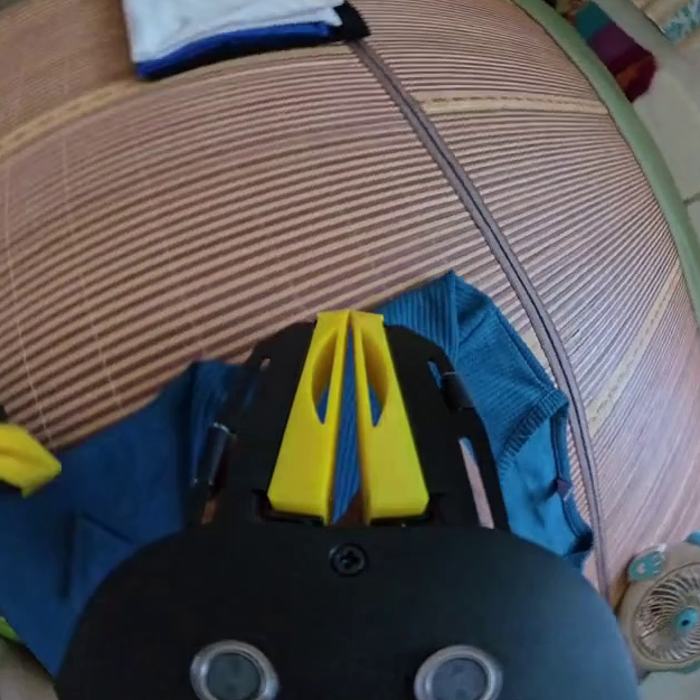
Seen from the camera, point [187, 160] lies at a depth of 31.0 cm.
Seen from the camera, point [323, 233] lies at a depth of 34.9 cm.
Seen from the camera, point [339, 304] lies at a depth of 34.4 cm.
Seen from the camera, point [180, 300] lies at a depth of 30.3 cm.
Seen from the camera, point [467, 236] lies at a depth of 40.4 cm.
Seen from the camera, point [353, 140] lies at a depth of 37.0 cm.
